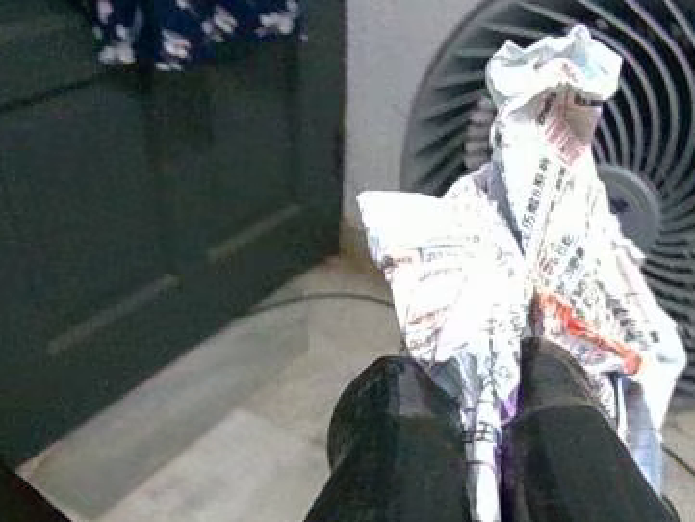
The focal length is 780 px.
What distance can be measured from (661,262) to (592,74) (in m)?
0.34

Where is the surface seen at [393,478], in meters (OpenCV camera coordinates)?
(0.004, 0.018, 0.065)

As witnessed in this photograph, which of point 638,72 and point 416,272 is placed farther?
point 638,72

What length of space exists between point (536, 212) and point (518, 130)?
0.01m

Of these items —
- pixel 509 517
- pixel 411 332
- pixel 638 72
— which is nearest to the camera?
pixel 509 517

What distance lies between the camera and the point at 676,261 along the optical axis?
416mm

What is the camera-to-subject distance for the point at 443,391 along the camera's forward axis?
0.270ft

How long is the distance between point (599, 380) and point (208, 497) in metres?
1.03

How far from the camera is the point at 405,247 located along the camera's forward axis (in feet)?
0.34

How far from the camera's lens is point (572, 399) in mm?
75

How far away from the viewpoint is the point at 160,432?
1.17 meters

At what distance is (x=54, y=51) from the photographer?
97.0 cm

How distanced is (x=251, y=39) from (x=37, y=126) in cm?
31.0

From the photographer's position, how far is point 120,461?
1120 millimetres

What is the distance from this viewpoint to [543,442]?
0.07 m

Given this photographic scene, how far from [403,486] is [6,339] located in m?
1.06

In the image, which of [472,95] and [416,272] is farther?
[472,95]

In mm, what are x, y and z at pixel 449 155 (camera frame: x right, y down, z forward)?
(60, -61, 465)

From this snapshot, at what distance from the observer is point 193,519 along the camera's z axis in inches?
40.58

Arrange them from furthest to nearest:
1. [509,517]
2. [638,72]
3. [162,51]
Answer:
[162,51] → [638,72] → [509,517]

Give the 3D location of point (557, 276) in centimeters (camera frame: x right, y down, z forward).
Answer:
(2.8, 0.2, 10.4)

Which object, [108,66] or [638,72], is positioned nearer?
[638,72]

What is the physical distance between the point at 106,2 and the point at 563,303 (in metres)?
0.97
